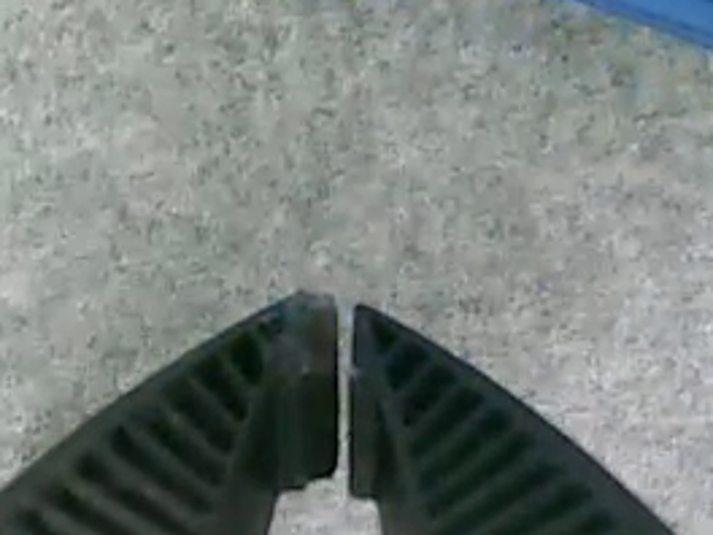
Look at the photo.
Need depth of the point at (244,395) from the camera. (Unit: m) 0.120 m
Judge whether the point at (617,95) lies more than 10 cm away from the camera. yes
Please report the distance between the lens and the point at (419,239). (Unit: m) 0.247 m
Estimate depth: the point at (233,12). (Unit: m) 0.229 m
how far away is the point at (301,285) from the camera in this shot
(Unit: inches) 9.8 in
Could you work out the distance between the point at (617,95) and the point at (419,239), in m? 0.049 m
